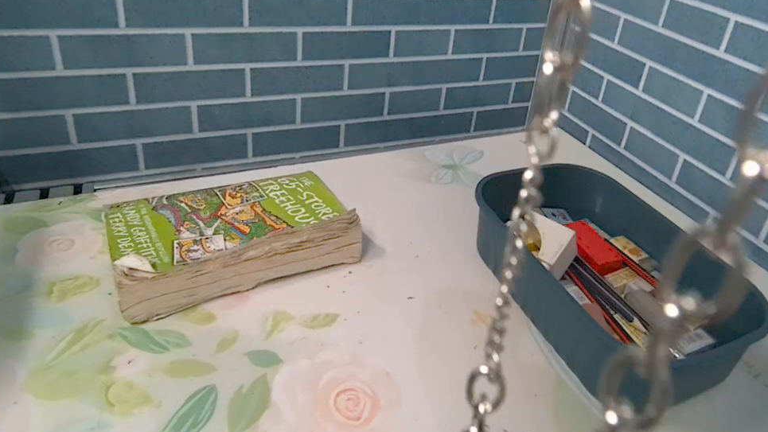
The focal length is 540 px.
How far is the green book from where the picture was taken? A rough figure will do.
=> 442 mm
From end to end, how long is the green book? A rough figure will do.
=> 196 mm
